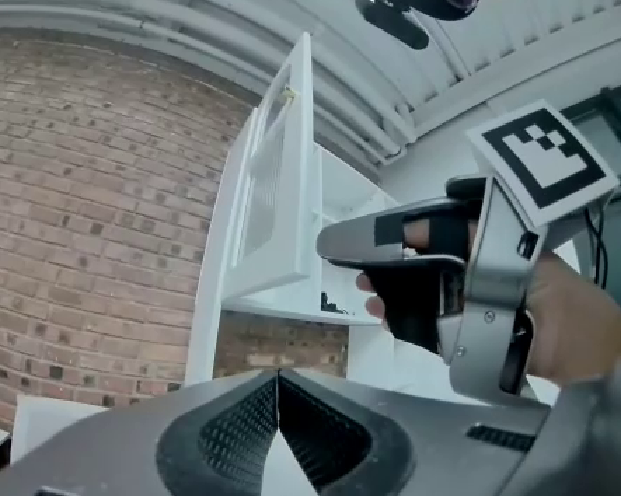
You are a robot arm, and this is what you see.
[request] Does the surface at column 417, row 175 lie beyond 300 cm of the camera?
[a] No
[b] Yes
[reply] a
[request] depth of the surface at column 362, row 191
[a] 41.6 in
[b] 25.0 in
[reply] a
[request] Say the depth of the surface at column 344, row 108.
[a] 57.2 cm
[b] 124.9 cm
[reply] b
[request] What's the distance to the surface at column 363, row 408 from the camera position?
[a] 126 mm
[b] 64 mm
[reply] b
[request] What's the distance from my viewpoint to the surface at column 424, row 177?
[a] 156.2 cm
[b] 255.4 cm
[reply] a
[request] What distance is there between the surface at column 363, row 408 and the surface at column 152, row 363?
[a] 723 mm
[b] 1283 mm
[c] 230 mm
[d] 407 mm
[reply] a
